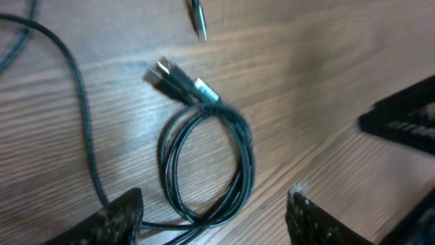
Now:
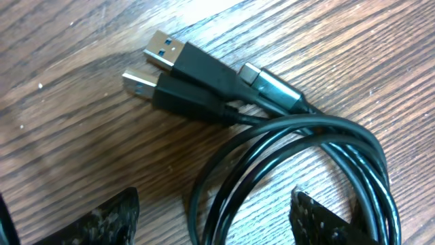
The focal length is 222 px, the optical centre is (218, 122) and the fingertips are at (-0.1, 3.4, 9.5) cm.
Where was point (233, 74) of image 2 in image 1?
[192, 83]
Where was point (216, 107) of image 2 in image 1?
[184, 94]
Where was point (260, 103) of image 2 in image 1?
[201, 98]
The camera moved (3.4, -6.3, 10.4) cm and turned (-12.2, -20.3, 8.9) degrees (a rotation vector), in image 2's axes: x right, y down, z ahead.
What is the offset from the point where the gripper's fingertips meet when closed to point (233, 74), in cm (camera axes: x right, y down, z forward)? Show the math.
Match in image 1: (192, 83)
Lens distortion: small
Without the rotation = (192, 83) rotated by (12.2, 20.3, -8.9) degrees = (262, 29)
Shift in y = 29 − 74 = -45 px
Pixels from centre = 29 − 122 = -93 px
Depth = (focal length × move down − pixels from centre × move ahead) ÷ shift = (222 × (-6.3) − (-93) × 10.4) ÷ (-45) = (-1398.6 − (-967.2)) ÷ (-45) = -431.4 ÷ (-45) = 9.6 cm
Right of the camera = (x − centre x) × depth ÷ focal length = (233 − 218) × 9.6 ÷ 222 = 0.6 cm
Down from the camera = (y − centre y) × depth ÷ focal length = (74 − 122) × 9.6 ÷ 222 = -2.1 cm
From the fingertips = (right, down, depth) − fingertips = (0.6, -2.1, 9.6) − (-0.1, 3.4, 9.5) = (0.7, -5.5, 0.1) cm
Between the fingers? no
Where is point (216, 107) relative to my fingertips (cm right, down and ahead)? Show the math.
Match in image 1: (184, 94)
Lens distortion: small
Without the rotation = (184, 94) rotated by (12.2, 20.3, -8.9) degrees = (256, 43)
Shift in y = 43 − 107 = -64 px
Pixels from centre = 43 − 122 = -79 px
Depth = (focal length × move down − pixels from centre × move ahead) ÷ shift = (222 × (-6.3) − (-79) × 10.4) ÷ (-64) = (-1398.6 − (-821.6)) ÷ (-64) = -577 ÷ (-64) = 9.0 cm
Right of the camera = (x − centre x) × depth ÷ focal length = (216 − 218) × 9.0 ÷ 222 = -0.1 cm
Down from the camera = (y − centre y) × depth ÷ focal length = (107 − 122) × 9.0 ÷ 222 = -0.6 cm
From the fingertips = (right, down, depth) − fingertips = (-0.1, -0.6, 9.0) − (-0.1, 3.4, 9.5) = (0.0, -4.0, -0.5) cm
Between the fingers? no
